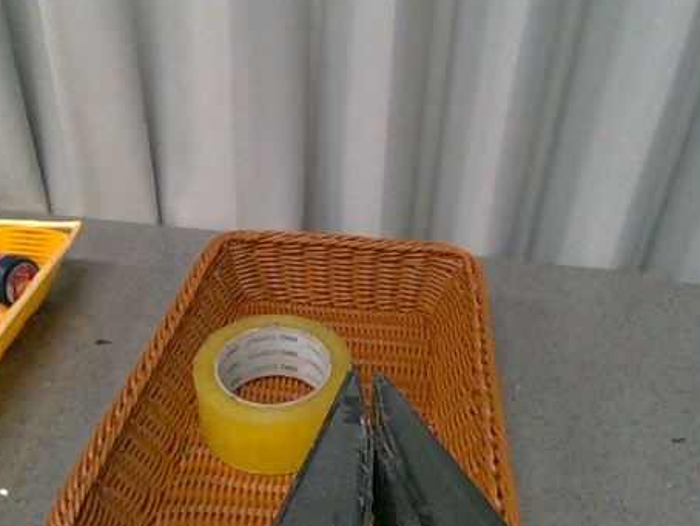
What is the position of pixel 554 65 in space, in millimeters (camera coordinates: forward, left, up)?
(615, -200, 194)

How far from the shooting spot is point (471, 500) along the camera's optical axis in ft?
0.238

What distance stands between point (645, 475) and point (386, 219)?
13.78 inches

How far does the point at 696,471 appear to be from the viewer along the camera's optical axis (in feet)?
1.460

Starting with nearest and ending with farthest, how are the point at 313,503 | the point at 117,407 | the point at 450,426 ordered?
the point at 313,503, the point at 117,407, the point at 450,426

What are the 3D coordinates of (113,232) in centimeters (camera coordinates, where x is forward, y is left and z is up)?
(69.7, 27.7, 3.6)

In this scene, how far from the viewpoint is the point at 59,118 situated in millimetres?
635

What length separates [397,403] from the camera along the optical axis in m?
0.090

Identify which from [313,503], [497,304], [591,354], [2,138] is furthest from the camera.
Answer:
[2,138]

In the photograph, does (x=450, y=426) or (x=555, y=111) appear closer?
(x=450, y=426)

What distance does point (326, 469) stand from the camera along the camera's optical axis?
76mm

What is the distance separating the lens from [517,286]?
2.096 feet

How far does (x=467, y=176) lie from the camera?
0.666 meters

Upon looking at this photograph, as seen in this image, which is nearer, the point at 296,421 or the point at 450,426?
the point at 296,421

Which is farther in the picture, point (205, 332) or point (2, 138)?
point (2, 138)

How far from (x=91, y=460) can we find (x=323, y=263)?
282 millimetres

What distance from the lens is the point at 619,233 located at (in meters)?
0.654

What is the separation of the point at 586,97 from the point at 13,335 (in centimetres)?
58.2

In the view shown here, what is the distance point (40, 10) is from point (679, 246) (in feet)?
2.293

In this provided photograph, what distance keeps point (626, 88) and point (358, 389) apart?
0.584 meters

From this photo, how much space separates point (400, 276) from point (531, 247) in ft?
0.738

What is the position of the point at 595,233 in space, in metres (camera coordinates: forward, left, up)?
(0.667, -0.258, 0.031)

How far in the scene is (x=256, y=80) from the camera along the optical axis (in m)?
0.599
